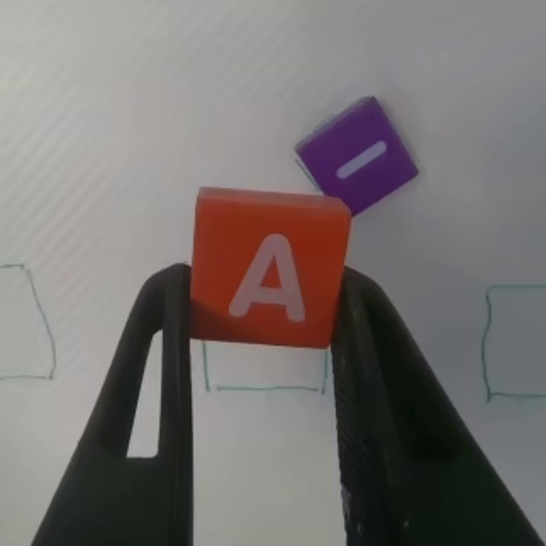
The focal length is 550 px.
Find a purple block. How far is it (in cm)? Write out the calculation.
Pixel: (353, 156)
Endpoints: (331, 119), (382, 197)
Size in the image = sqrt((382 - 331)**2 + (197 - 119)**2) = 93 px
True size ~ 3.1 cm
Distance = focal length * true size / size in the image = 550 * 3.1 / 93 = 18.3 cm
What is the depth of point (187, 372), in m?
0.097
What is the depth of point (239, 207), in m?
0.105
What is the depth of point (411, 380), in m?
0.091
